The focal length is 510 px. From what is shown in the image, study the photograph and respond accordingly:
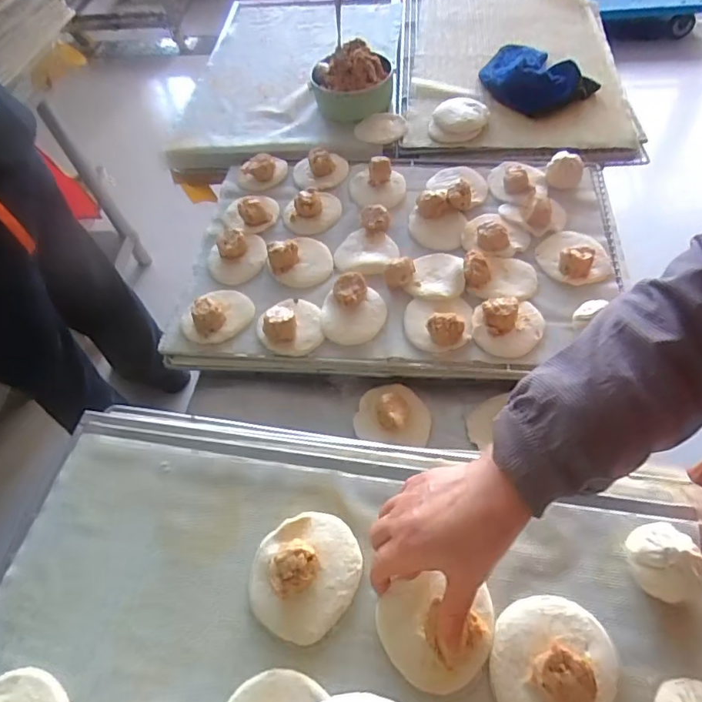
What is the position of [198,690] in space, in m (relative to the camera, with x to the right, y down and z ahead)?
(-0.116, 0.262, 0.431)

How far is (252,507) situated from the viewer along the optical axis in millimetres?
500

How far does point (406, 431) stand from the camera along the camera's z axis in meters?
0.602

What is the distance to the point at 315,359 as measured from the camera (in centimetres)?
65.0

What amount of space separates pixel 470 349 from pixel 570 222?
0.262 metres

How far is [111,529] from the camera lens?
510 millimetres

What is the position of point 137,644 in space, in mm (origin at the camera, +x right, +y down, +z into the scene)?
(-173, 239, 457)

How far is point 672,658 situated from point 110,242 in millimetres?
1867

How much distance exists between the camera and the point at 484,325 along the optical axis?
2.052 feet

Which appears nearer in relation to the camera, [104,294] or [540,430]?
[540,430]

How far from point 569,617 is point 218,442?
0.350 metres

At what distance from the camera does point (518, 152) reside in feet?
2.676

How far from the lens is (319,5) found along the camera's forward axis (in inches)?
46.73

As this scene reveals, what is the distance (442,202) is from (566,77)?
0.368 metres

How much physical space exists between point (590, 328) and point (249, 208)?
1.815ft

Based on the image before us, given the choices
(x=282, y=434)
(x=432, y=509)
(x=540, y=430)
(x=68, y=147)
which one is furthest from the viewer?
(x=68, y=147)

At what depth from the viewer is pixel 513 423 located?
1.198 ft

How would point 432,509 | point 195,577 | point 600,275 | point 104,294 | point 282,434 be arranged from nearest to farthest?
point 432,509
point 195,577
point 282,434
point 600,275
point 104,294

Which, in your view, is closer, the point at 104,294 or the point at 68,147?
the point at 104,294

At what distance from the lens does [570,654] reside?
37.8 cm

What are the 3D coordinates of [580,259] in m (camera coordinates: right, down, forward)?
(0.297, -0.119, 0.633)

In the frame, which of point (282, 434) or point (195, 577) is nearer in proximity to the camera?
point (195, 577)

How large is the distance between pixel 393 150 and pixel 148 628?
728 mm
